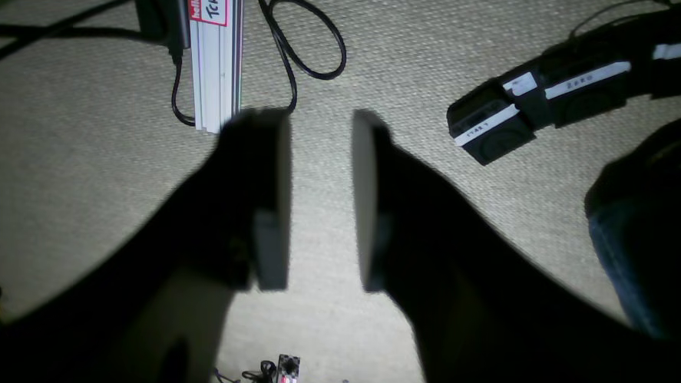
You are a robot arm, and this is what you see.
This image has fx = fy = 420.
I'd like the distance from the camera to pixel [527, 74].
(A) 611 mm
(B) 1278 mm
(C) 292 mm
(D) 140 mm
A
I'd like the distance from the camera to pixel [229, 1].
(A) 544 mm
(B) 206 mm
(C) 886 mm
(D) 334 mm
A
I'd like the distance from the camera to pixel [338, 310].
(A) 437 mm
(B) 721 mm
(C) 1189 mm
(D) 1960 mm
C
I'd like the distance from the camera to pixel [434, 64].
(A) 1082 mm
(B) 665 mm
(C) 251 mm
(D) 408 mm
B
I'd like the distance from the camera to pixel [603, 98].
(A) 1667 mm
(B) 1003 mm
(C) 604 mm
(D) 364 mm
C
